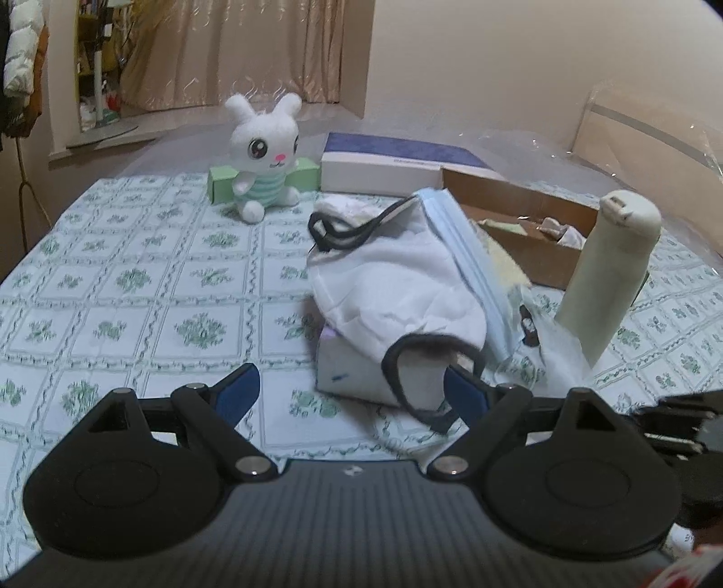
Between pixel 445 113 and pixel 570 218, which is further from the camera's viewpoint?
pixel 445 113

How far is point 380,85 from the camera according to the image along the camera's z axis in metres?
1.20

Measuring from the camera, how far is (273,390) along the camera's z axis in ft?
0.81

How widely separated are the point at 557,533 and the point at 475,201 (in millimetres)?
593

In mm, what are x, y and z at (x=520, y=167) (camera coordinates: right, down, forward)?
(519, -368, 907)

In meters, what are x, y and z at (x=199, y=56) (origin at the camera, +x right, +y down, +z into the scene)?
(-0.899, -1.355, 1.493)

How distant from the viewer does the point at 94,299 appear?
296mm

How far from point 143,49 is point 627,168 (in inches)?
106.80

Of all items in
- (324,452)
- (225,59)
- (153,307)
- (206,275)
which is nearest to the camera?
(324,452)

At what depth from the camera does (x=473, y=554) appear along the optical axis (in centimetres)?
3.6

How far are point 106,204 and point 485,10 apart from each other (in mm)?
1571

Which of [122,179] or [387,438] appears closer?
[387,438]

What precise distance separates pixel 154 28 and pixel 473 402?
7.501 ft

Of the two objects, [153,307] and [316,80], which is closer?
[153,307]

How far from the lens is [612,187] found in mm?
1030

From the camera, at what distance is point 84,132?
1.12 meters

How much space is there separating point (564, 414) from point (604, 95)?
2.00 meters

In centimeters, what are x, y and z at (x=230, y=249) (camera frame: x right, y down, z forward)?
(-15.5, -4.7, 40.6)

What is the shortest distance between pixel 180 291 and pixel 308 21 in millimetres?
1906

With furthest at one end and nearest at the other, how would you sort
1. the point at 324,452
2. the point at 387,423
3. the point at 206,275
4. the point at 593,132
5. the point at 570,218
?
the point at 593,132, the point at 570,218, the point at 206,275, the point at 387,423, the point at 324,452

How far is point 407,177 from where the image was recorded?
0.57 m

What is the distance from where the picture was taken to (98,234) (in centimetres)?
39.8

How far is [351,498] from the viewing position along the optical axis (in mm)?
52
